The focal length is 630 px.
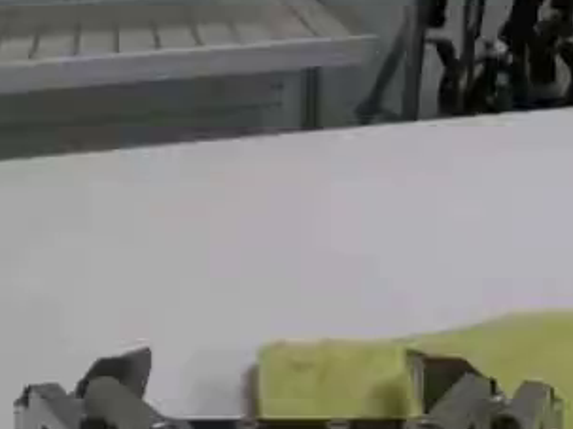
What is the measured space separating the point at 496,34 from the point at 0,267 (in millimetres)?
939

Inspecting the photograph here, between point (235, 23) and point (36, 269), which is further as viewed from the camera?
point (235, 23)

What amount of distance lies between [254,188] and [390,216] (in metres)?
0.083

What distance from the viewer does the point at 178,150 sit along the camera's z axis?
41.9 cm

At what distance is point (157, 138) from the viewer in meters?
1.240

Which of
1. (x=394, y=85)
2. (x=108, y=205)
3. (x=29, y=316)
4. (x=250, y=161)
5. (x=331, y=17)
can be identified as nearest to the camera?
(x=29, y=316)

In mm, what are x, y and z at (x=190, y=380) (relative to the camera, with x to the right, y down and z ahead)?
(-38, 65, 241)

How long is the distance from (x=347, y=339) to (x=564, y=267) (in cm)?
12.4

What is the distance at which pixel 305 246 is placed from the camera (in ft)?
1.064

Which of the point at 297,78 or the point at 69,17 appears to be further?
the point at 297,78

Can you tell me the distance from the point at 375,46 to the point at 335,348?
70.4cm

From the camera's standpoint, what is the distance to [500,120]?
47.4 centimetres

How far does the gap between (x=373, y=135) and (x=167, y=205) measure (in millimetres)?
165

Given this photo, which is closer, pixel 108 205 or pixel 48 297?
pixel 48 297

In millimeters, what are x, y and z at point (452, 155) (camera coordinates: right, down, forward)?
(109, -39, 421)

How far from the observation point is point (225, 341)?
0.261 metres

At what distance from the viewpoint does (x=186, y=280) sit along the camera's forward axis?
29.6 cm

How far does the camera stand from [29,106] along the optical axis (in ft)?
3.742

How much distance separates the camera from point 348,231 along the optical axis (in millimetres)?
338

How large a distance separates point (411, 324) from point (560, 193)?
0.527 feet

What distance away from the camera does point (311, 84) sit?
48.60 inches

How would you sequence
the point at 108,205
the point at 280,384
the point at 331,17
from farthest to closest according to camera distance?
the point at 331,17 > the point at 108,205 > the point at 280,384

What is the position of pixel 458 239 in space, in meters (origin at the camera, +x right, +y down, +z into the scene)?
(0.089, 0.013, 0.333)
